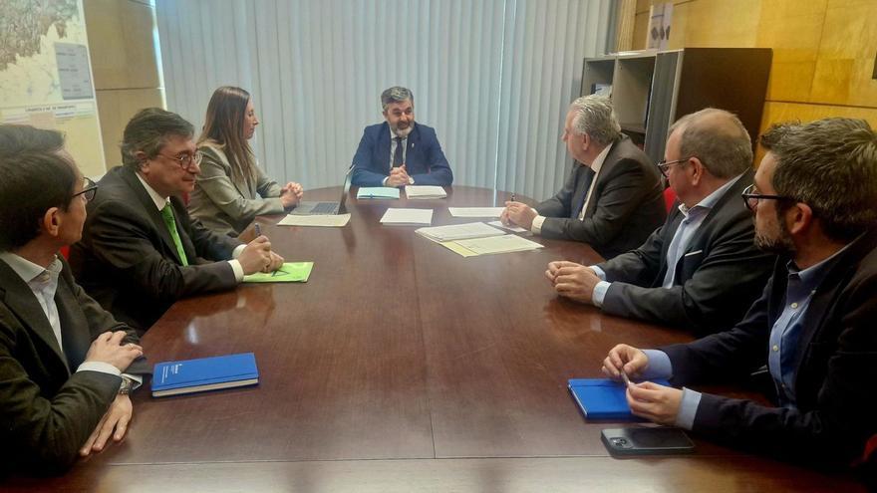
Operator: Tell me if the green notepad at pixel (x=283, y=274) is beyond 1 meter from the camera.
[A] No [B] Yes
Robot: B
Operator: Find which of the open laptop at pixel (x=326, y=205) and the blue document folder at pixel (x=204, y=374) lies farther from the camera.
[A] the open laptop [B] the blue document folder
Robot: A
